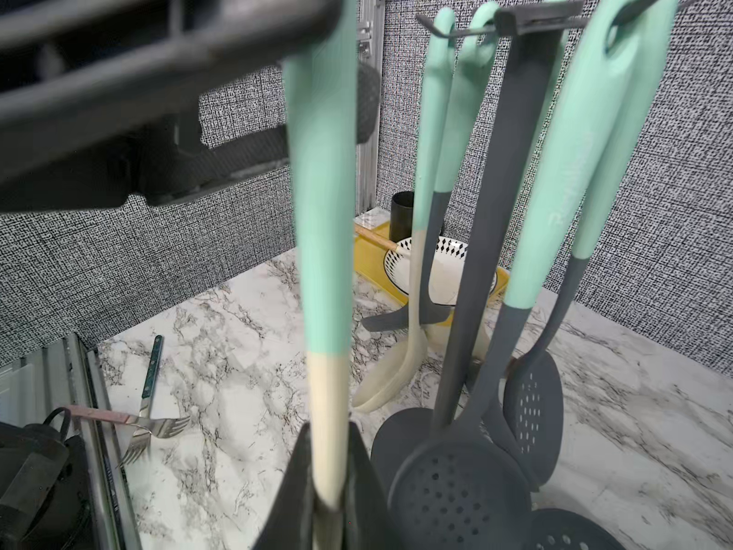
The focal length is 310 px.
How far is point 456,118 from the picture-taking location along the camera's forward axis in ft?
0.611

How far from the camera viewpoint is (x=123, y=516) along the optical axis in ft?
1.067

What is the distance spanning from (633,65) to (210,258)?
27.45 inches

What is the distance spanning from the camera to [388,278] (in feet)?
2.049

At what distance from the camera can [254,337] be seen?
20.63 inches

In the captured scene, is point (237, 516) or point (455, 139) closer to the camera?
point (455, 139)

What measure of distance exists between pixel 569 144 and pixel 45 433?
0.453 m

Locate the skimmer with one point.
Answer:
(322,190)

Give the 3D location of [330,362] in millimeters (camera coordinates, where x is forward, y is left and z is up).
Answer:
(61, 8, -16)

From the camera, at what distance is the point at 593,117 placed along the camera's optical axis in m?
0.118

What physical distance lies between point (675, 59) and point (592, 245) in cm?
45.5

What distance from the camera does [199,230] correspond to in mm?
610

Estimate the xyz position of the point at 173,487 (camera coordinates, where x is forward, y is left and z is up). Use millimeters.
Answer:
(350, 234, -240)

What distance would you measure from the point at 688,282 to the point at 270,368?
0.647 m

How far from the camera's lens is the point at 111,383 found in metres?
0.445

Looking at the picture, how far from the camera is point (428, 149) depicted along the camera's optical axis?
195mm

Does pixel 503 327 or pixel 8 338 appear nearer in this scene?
pixel 503 327

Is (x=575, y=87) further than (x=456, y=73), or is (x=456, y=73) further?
(x=456, y=73)
